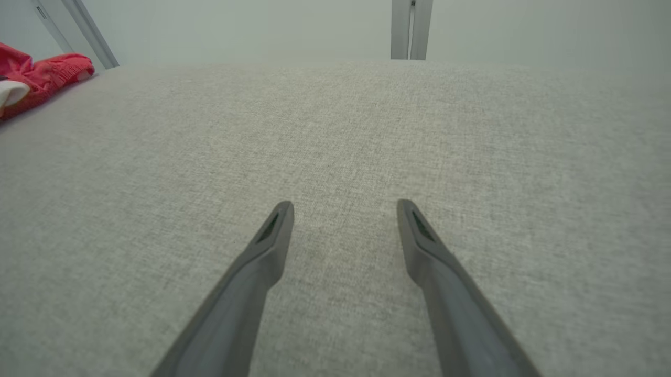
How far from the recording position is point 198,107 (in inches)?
8.77

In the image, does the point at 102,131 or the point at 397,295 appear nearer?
the point at 397,295

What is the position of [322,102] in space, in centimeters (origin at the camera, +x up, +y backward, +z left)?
(6.6, -20.1, 1.0)

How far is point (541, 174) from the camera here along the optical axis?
0.124m

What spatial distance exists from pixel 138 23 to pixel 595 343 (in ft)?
3.600

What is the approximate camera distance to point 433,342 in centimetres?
8.1

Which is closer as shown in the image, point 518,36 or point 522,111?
point 522,111

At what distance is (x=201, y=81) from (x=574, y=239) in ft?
1.065

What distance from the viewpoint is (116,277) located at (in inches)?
4.40

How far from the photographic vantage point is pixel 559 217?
0.348ft

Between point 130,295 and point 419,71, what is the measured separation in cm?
25.4

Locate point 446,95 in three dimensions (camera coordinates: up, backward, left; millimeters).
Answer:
(69, -191, -83)

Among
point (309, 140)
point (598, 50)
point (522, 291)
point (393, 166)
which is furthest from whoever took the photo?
point (598, 50)

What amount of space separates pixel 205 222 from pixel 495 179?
0.467ft

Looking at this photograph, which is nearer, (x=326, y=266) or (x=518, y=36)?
(x=326, y=266)

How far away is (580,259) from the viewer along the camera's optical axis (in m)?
0.093

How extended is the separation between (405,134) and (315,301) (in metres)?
0.110

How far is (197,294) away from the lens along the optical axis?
102 mm

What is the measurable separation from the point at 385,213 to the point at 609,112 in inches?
6.76

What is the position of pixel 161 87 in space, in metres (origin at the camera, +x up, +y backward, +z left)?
(0.108, -0.275, 0.186)

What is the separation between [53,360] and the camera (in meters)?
0.092

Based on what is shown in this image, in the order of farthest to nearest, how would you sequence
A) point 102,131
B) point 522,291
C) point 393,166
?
point 102,131 → point 393,166 → point 522,291

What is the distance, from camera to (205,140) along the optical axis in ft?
0.593
